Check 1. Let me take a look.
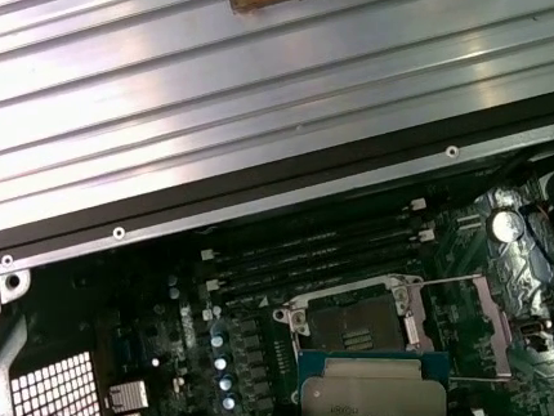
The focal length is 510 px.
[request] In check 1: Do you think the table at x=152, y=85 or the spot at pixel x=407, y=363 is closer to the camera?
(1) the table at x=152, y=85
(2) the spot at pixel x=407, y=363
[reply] 2
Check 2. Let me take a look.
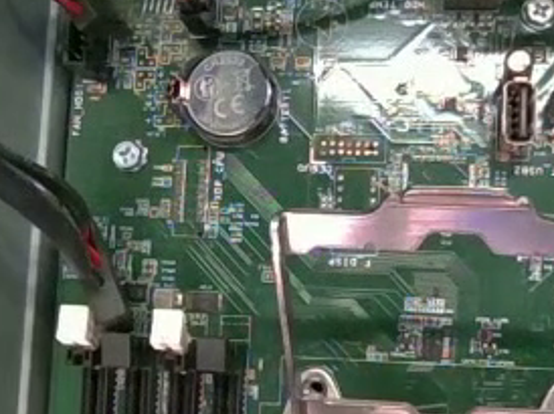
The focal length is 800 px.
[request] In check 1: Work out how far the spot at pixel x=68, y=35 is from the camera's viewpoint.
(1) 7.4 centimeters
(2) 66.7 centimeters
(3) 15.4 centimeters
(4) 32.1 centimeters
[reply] 4
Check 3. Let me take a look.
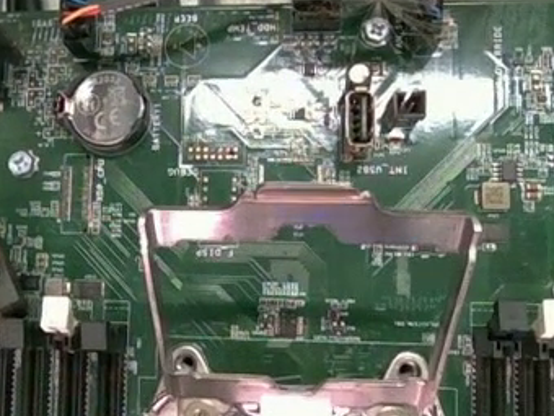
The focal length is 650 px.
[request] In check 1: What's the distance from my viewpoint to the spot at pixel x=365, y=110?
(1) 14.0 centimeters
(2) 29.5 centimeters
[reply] 2
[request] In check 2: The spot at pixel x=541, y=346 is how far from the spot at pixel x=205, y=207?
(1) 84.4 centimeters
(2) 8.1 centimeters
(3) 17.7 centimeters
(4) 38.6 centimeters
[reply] 2
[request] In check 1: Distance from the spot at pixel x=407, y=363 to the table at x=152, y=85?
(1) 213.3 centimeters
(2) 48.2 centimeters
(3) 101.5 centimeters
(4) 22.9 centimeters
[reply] 4
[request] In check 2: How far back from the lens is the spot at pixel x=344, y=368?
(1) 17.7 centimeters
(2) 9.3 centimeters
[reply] 1
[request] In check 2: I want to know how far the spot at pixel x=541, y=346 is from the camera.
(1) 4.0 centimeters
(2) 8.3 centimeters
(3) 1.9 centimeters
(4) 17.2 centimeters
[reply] 4
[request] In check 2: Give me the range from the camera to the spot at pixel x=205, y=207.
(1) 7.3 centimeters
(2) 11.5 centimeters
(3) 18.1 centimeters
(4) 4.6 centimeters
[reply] 3
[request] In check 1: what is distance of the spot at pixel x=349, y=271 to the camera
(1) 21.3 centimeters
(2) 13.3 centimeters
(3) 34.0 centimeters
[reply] 3
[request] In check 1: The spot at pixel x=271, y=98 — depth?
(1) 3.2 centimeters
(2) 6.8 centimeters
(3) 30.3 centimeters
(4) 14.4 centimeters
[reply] 3
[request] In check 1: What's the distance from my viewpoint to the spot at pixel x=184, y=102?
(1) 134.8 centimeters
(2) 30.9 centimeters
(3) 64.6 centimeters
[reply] 2
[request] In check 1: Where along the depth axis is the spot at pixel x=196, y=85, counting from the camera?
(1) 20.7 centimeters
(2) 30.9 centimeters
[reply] 2
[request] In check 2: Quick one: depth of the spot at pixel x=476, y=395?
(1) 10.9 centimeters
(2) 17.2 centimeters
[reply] 2
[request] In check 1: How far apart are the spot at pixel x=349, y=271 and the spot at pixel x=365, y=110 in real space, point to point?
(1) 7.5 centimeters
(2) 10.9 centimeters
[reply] 2
